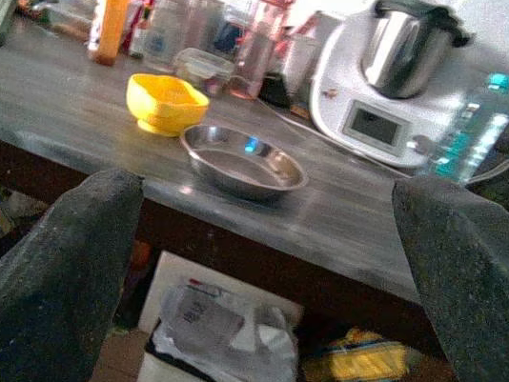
What's the camera's distance to the steel bowl seen at (243, 165)? Give it in centimetres. Round it.

around 48 cm

Would you mind estimating how wide the yellow bowl seen at (167, 106) is? Give it in centimetres. Round it.

around 10 cm

